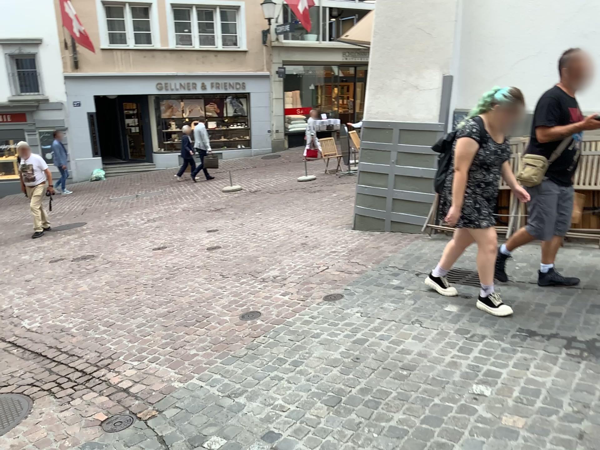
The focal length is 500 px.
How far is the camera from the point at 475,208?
3324 millimetres

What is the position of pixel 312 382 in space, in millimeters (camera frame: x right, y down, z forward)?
(97, 907, 2887)

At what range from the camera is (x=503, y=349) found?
3027 mm

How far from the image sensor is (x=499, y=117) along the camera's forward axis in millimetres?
3176

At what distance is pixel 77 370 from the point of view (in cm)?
344

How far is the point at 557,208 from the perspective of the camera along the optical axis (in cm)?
354

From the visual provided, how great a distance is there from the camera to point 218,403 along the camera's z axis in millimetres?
2795

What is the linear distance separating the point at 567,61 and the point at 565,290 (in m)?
1.72

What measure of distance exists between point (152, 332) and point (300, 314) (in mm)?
1175

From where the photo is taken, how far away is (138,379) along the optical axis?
319cm

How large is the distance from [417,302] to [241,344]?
1.42 m

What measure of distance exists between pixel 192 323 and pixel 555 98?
3.13 meters

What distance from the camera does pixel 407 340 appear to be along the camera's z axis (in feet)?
10.8

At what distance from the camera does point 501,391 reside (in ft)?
8.45

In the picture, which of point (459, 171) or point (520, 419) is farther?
point (459, 171)

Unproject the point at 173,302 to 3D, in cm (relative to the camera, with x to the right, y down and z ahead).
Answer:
(-111, 71, 458)

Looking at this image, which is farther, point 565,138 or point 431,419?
point 565,138

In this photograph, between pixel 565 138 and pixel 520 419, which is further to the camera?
pixel 565 138

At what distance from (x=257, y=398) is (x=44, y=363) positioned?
1.81 metres

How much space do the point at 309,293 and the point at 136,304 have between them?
1625mm

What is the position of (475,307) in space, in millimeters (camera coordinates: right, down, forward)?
(1349, 610, 3723)
